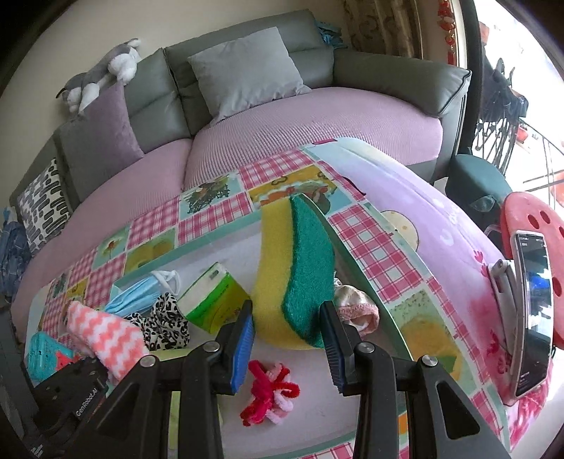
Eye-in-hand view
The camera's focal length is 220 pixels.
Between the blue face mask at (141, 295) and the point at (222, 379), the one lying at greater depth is the blue face mask at (141, 295).
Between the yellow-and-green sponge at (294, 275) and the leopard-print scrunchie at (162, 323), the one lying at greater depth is the leopard-print scrunchie.
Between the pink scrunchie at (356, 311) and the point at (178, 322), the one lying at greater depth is the point at (178, 322).
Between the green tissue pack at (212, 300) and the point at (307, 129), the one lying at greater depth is the point at (307, 129).
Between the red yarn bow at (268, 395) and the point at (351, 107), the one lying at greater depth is the point at (351, 107).
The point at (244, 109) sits 0.659 metres from the camera.
